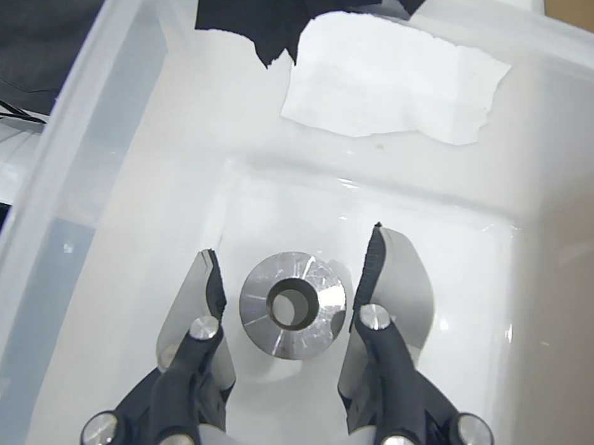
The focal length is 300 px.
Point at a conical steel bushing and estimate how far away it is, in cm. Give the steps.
Position in the image: (292, 335)
Endpoints: (282, 359), (302, 252)
Apparent span = √((302 - 282)² + (359 - 252)²) = 109 px
Real span ≈ 3.8 cm
Distance from the camera = focal length · real span / apparent span = 300 · 3.8 / 109 = 10.5 cm
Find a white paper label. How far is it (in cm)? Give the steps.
Position in the image: (393, 87)
Endpoints: (297, 60), (490, 106)
Apparent span = √((490 - 297)² + (106 - 60)²) = 198 px
Real span ≈ 7.0 cm
Distance from the camera = focal length · real span / apparent span = 300 · 7.0 / 198 = 10.6 cm
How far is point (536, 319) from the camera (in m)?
0.145
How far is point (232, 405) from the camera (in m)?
0.146
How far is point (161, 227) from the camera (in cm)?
15.4
